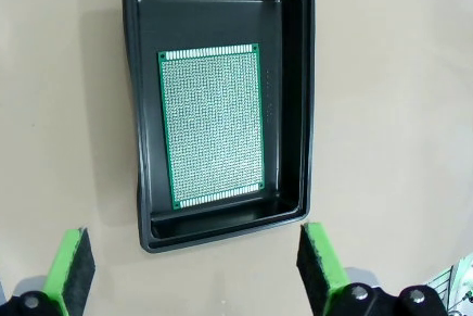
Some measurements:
The longest side of the thin green circuit board is approximately 118 millimeters.
The range from the camera to the thin green circuit board is 288 millimeters.
From where the picture was taken, the shallow black plastic tray near column 175, row 10 is about 270 millimeters away.
